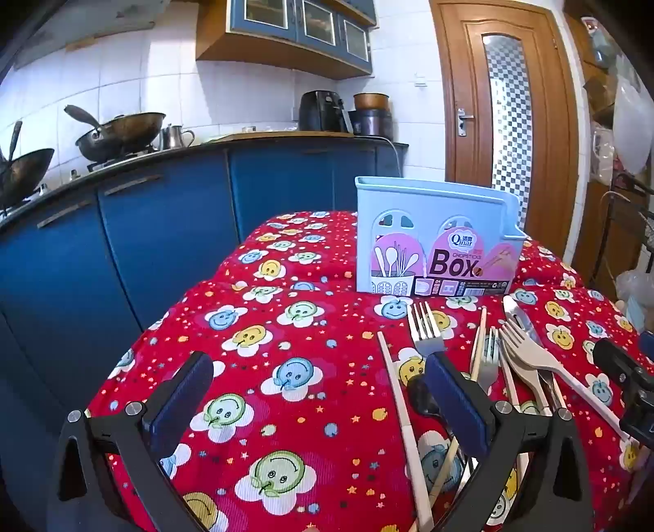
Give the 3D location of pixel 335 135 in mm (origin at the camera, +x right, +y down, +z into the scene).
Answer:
(54, -578, 888)

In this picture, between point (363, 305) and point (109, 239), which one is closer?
point (363, 305)

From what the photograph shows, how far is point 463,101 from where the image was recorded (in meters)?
1.04

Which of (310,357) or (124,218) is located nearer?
(310,357)

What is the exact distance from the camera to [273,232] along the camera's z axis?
0.43 meters

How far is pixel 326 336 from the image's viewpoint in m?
0.20

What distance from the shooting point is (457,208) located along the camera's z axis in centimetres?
19.5

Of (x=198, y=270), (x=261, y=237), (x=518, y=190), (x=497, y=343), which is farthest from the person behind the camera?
(x=518, y=190)

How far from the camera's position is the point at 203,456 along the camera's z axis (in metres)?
0.11

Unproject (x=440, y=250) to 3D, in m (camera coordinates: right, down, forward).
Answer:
(0.110, -0.028, 0.216)

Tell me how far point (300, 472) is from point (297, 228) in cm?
40.0

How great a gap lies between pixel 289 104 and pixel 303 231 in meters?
1.27

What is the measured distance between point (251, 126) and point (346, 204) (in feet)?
2.15

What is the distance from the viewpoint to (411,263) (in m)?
0.23

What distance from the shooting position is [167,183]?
51.6 centimetres

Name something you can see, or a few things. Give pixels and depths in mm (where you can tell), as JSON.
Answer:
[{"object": "light blue utensil box", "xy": [437, 242], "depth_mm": 213}, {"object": "metal fork", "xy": [425, 327], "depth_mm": 197}, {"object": "red smiley tablecloth", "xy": [286, 348], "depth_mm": 189}, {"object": "white plastic fork", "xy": [531, 352], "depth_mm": 141}, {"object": "knife", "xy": [519, 319]}]

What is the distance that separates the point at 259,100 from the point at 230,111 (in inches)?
7.97

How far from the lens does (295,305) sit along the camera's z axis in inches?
9.51
